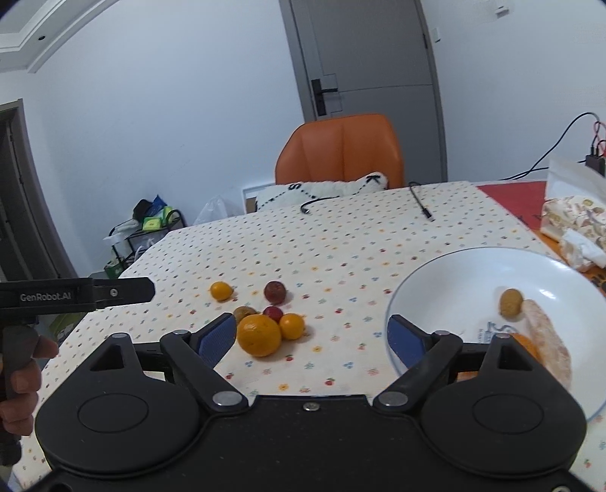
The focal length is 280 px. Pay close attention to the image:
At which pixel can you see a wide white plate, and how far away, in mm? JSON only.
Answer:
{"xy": [455, 280], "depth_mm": 244}

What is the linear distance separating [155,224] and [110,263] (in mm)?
723

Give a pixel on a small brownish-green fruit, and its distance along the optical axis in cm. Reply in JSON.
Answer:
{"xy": [510, 302], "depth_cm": 19.3}

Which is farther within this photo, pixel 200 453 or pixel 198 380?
pixel 198 380

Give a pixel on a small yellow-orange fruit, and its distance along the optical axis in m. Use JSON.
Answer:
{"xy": [221, 290], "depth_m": 0.325}

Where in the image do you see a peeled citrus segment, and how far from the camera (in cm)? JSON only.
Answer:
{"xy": [545, 337], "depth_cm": 14.2}

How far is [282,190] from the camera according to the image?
957 millimetres

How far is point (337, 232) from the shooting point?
0.442 m

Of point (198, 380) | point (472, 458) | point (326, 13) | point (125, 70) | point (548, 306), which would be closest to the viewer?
point (472, 458)

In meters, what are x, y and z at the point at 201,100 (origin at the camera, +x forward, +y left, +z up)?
(1.533, 0.706, 0.960)

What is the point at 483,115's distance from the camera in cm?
104.9

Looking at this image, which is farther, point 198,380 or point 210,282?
point 210,282

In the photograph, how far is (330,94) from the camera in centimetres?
151.5

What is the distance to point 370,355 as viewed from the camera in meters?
0.218

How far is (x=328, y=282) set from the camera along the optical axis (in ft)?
1.067

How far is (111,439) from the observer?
0.114 ft

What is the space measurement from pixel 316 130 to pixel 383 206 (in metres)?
0.608

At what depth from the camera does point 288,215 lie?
55.5cm

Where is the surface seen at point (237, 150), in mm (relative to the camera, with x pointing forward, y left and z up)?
(1695, 476, 637)

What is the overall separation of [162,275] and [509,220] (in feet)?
1.850

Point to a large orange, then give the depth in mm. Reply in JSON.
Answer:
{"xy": [258, 335], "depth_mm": 224}

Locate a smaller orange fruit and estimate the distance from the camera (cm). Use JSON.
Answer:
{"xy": [292, 326], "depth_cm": 24.5}

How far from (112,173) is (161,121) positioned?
24.30 inches
